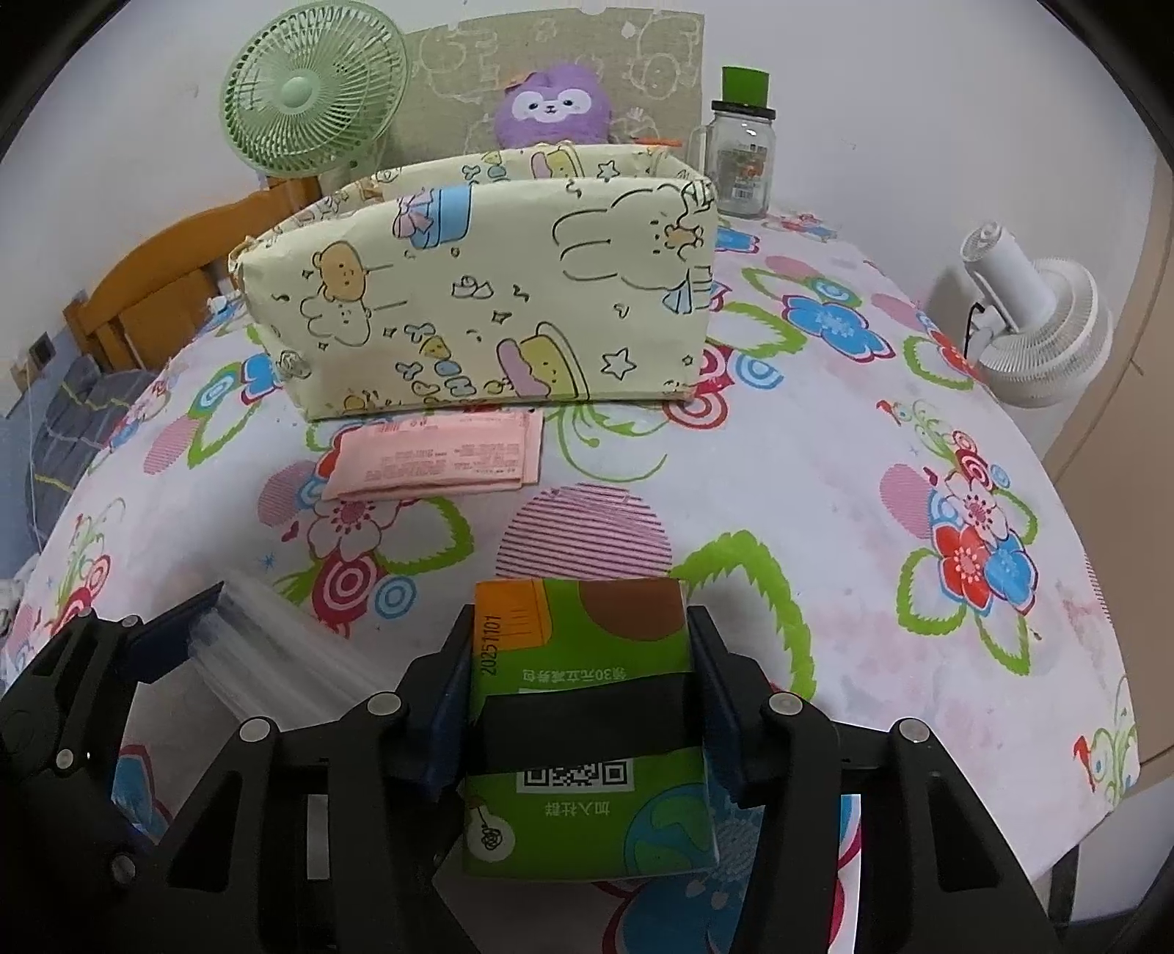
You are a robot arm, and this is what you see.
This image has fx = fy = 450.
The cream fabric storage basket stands 98 millimeters high.
